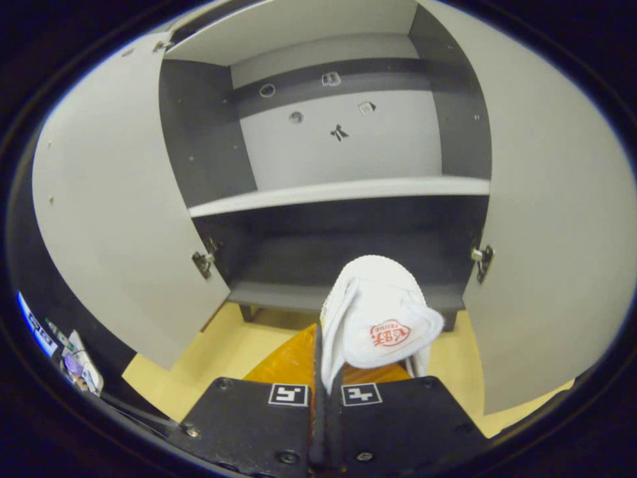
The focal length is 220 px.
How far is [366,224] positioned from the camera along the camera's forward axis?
1.760 feet

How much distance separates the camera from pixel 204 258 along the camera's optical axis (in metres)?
0.35

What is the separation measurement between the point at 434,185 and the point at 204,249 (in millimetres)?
378

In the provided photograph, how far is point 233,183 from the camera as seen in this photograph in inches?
18.18

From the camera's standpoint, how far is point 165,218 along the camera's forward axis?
27.4 cm

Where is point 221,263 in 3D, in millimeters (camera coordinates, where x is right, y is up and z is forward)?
(-198, -56, 399)

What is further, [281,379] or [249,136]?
[249,136]

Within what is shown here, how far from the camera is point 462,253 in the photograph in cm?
30.2

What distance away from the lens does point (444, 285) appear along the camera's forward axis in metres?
0.31

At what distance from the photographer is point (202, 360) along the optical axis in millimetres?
358

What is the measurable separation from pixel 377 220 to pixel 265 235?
0.31 metres

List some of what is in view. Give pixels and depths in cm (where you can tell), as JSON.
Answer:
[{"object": "white canvas shoe", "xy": [376, 318]}, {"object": "pale shelf", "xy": [336, 190], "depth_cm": 22.1}, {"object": "shoe cabinet", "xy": [336, 219], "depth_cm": 55.5}]

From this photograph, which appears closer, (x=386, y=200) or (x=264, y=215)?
(x=386, y=200)

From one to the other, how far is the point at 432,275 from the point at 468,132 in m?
0.28

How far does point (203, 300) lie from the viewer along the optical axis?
0.33 meters

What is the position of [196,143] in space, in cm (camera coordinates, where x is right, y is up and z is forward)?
(-24.4, 21.7, 33.4)

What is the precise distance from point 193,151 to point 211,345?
1.599 ft

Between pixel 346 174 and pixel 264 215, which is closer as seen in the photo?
pixel 346 174
